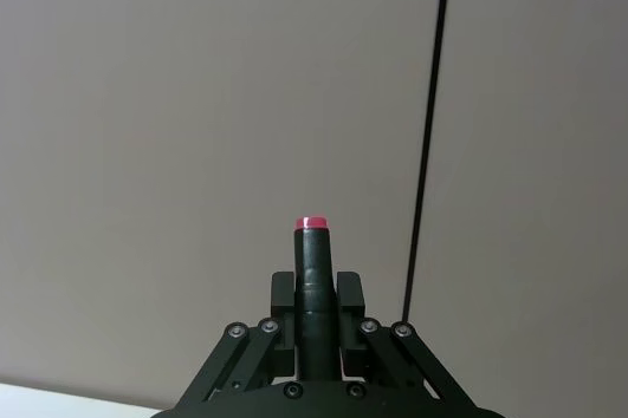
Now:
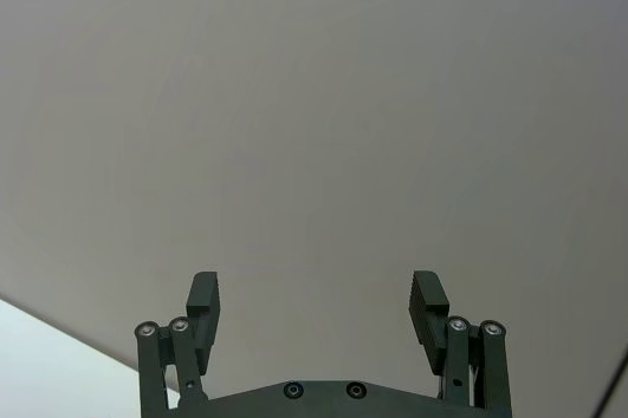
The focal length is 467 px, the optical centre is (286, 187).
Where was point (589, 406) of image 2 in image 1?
[399, 293]
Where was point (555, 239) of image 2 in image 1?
[323, 151]
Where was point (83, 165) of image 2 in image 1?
out of view
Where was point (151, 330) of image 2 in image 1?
on the gripper
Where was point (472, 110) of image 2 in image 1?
[210, 44]
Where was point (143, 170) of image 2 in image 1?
out of view
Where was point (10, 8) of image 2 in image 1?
out of view
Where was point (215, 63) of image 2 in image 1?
out of view
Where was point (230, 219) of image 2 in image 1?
[34, 210]
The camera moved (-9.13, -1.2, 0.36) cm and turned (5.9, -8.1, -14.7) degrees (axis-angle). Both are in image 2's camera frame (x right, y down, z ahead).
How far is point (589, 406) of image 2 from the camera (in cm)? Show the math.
Match in image 1: (399, 293)
Lens distortion: small
Corrected for the turn = (399, 293) rotated by (-5.9, 8.1, 14.7) degrees = (436, 387)
Parallax in x = 436 − 589 = -153 px
Pixels from centre = 436 − 286 = 150 px
Depth = (focal length × move right − pixels from centre × move ahead) ÷ parallax = (467 × (-9.13) − 150 × 0.36) ÷ (-153) = (-4263.71 − 54) ÷ (-153) = -4317.71 ÷ (-153) = 28.2 cm
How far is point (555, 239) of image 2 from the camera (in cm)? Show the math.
Match in image 1: (323, 151)
Lens distortion: small
Corrected for the turn = (323, 151) rotated by (-5.9, 8.1, 14.7) degrees = (392, 218)
Parallax in x = 392 − 555 = -163 px
Pixels from centre = 392 − 286 = 106 px
Depth = (focal length × move right − pixels from centre × move ahead) ÷ parallax = (467 × (-9.13) − 106 × 0.36) ÷ (-163) = (-4263.71 − 38.16) ÷ (-163) = -4301.87 ÷ (-163) = 26.4 cm
